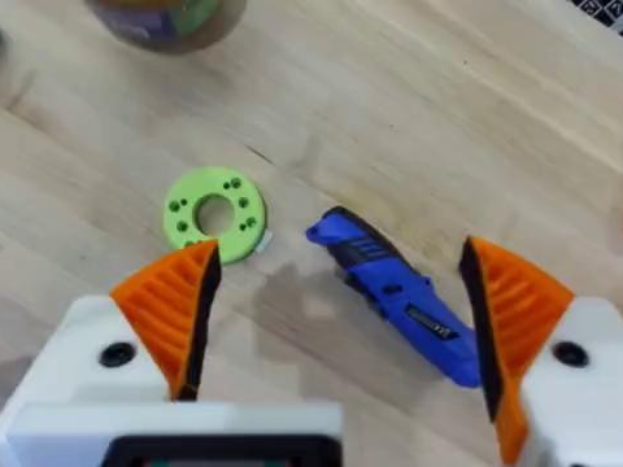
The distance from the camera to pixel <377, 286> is 16.3 inches.
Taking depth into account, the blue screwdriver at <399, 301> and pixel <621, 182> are 10.9 inches apart.
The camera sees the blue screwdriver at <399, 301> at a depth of 16.1 inches.
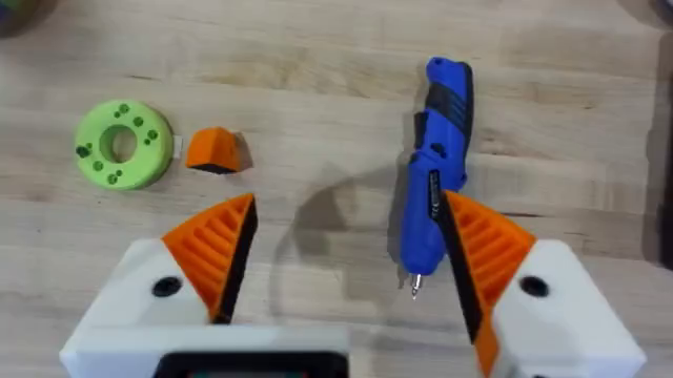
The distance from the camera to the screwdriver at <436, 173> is 13.7 inches.
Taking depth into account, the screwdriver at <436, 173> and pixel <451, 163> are 0.7 inches apart.
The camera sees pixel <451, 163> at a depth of 13.8 inches.
